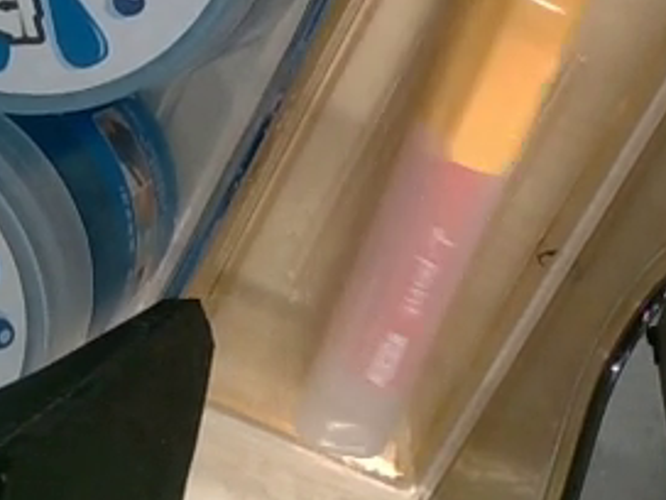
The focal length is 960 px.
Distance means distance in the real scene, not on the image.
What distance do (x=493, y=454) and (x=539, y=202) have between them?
0.061 m

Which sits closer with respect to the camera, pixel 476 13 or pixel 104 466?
pixel 104 466

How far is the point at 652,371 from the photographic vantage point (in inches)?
8.98

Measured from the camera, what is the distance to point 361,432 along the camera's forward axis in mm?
231

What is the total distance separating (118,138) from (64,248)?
3.6 centimetres

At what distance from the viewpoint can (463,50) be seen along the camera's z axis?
0.198 meters

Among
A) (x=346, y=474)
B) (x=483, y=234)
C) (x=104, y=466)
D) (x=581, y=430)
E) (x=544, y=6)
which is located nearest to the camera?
(x=104, y=466)

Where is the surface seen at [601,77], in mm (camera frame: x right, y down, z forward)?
(59, -38, 203)

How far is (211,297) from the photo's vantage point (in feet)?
0.733

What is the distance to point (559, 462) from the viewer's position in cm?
17.5

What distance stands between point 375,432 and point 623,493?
6.7 centimetres

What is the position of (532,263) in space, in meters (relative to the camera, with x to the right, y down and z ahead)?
(0.046, 0.003, 0.217)

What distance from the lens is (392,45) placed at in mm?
204

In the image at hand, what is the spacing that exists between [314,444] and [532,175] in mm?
83

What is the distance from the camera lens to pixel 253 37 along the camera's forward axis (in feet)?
0.652

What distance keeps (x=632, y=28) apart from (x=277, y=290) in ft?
0.323

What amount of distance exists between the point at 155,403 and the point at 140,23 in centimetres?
5.0

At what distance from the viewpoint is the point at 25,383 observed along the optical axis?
0.112 meters

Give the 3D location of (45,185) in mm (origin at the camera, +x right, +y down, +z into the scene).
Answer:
(-42, -10, 148)

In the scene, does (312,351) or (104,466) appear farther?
(312,351)

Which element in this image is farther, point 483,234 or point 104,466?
point 483,234

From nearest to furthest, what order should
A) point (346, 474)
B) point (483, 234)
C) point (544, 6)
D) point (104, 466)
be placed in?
point (104, 466) < point (544, 6) < point (483, 234) < point (346, 474)

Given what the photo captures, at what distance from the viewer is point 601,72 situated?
203 mm
